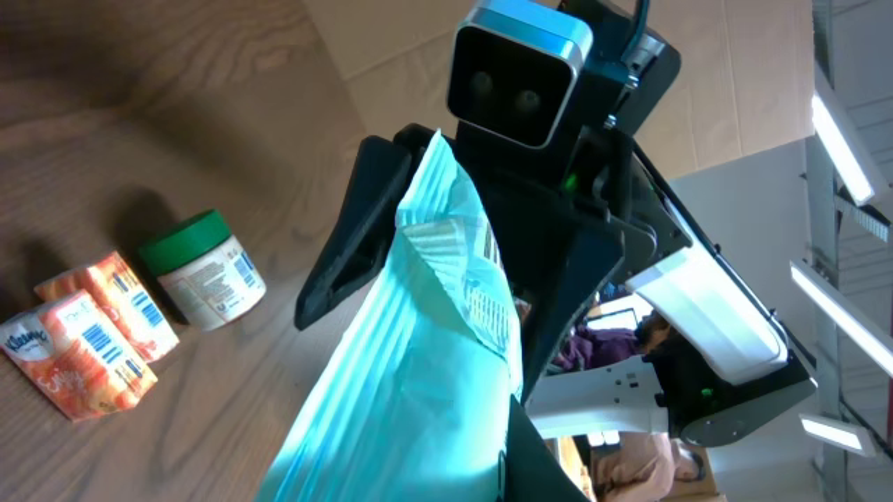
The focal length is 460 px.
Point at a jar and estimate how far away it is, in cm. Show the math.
Pixel: (197, 258)
Edge pixels: (175, 227), (236, 319)
Size in pixels = sqrt((236 - 175)^2 + (319 - 227)^2) = 110 px
Actual size: about 8.5 cm
Depth = focal length * actual size / size in pixels = 460 * 8.5 / 110 = 35.5 cm
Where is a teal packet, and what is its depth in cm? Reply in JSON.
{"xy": [395, 438], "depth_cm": 6.9}
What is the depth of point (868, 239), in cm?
303.7
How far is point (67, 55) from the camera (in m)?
0.354
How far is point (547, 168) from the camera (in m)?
0.204
